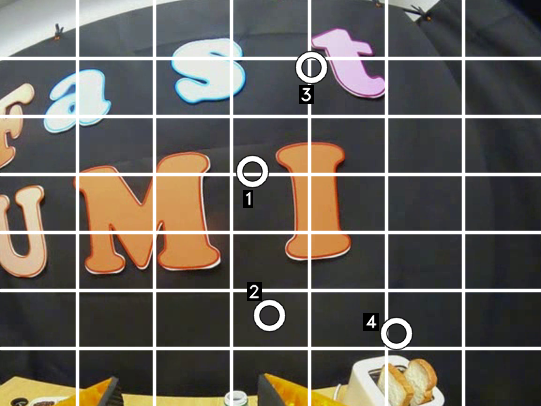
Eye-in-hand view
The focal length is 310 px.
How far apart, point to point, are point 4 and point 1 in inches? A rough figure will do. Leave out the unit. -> 26
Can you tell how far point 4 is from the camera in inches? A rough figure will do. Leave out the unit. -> 30
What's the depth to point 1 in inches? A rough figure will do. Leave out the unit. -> 30
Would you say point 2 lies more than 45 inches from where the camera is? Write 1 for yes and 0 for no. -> 0
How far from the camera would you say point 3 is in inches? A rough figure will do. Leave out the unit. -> 32
